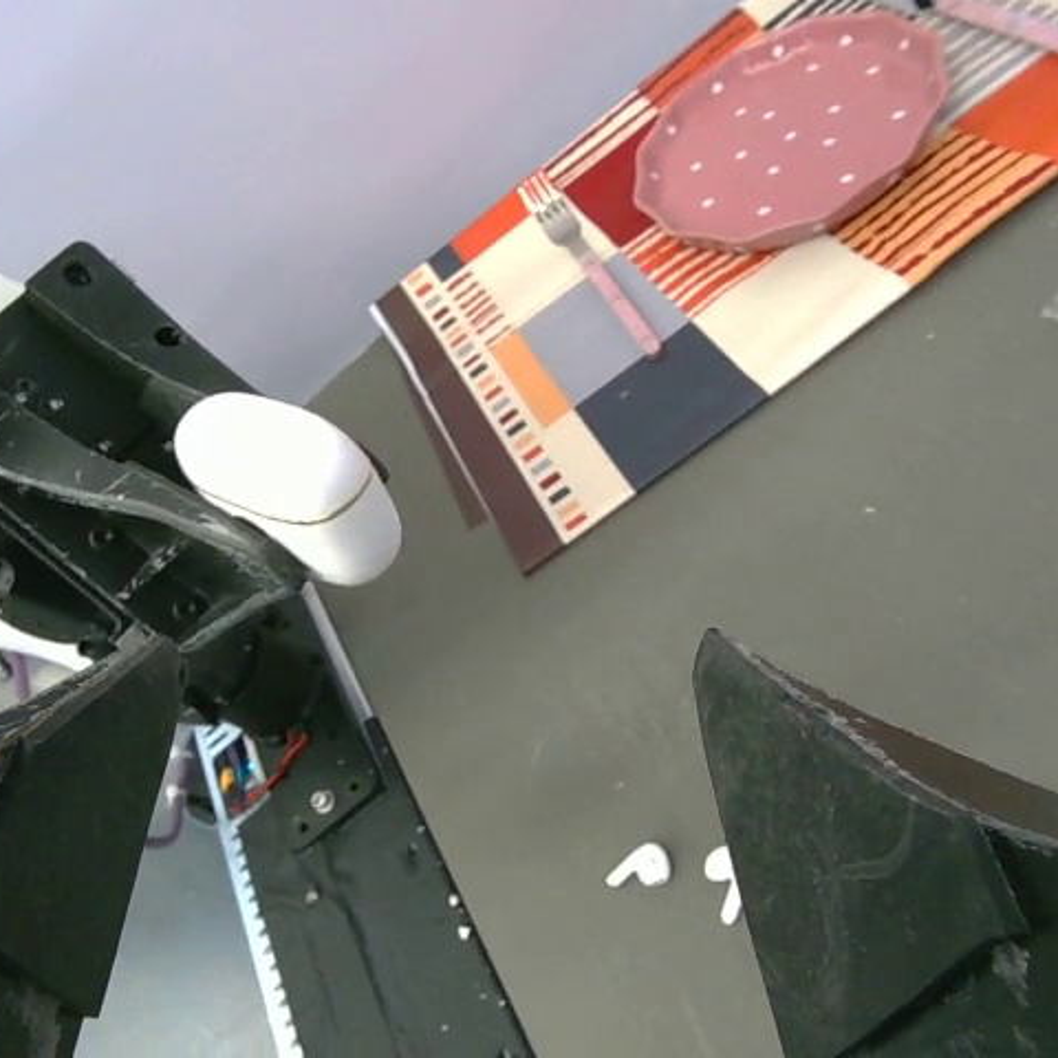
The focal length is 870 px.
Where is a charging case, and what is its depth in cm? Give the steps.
Pixel: (263, 457)
Endpoints: (192, 407), (397, 552)
Size in pixels = sqrt((397 - 192)**2 + (552 - 407)**2) = 251 px
Real size ~ 5.6 cm
Depth = focal length * real size / size in pixels = 870 * 5.6 / 251 = 19.4 cm
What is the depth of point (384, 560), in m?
0.190
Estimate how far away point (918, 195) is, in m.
0.494
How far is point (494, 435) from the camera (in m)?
0.591
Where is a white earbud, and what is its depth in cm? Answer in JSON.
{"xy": [649, 860], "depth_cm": 39.4}
